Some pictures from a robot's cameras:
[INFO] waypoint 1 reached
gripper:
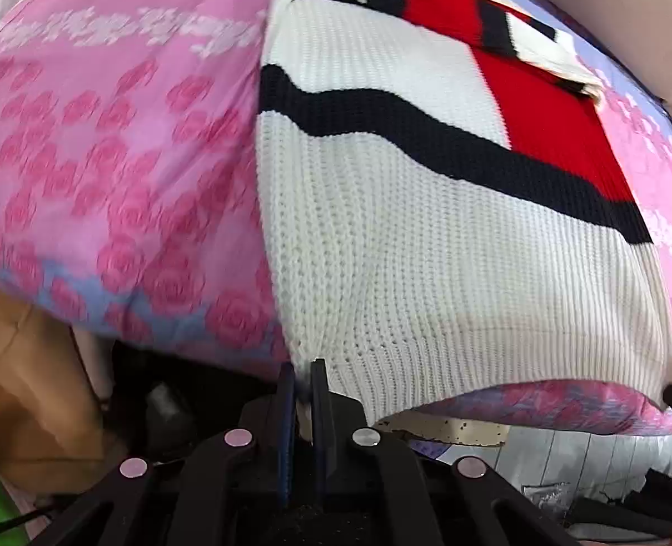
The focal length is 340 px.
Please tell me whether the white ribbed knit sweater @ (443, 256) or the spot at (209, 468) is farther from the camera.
white ribbed knit sweater @ (443, 256)

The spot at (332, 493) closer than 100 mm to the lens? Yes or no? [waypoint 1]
yes

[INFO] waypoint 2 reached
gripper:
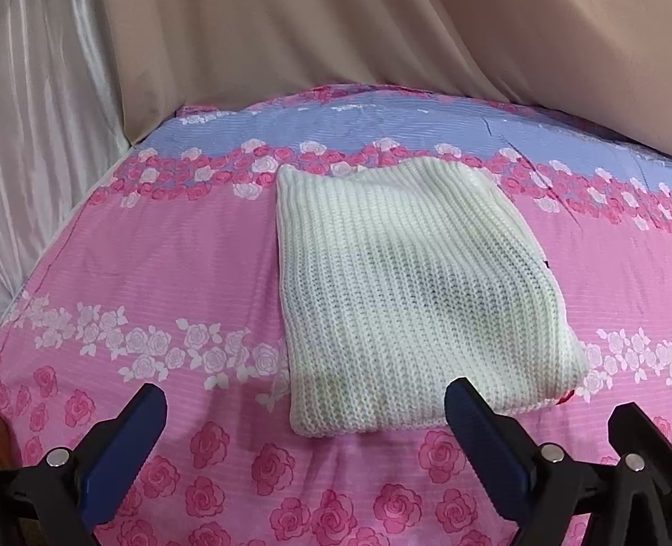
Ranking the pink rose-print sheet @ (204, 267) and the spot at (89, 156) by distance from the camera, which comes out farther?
spot at (89, 156)

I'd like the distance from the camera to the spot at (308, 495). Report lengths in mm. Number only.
195

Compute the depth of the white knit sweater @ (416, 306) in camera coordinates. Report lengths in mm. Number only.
225

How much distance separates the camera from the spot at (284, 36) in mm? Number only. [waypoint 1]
206

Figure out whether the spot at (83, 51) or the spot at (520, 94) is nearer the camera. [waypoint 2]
spot at (83, 51)

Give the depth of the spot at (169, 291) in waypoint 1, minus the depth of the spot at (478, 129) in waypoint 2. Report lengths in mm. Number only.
-309

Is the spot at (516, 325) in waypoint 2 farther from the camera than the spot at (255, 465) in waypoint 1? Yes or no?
yes

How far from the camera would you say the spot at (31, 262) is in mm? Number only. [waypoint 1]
158

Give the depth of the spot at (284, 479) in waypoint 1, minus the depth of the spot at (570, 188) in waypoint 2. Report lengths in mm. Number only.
-338

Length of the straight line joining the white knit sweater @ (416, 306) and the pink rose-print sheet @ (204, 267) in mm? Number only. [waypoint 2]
213

